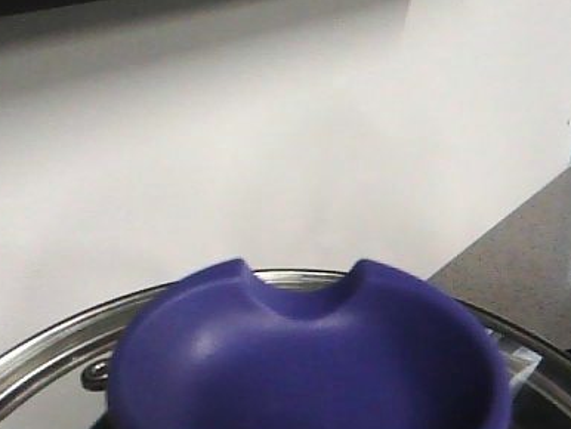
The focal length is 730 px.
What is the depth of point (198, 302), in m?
0.11
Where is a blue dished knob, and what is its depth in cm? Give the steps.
Location: (309, 406)
Edge pixels: (108, 401), (510, 405)
Span in pixels = sqrt((510 - 108)^2 + (405 - 401)^2) = 402 px
Physical span ≈ 5.2 cm
Distance = focal length * physical span / span in pixels = 730 * 5.2 / 402 = 9.4 cm
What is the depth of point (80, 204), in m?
0.33
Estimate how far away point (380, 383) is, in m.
0.11
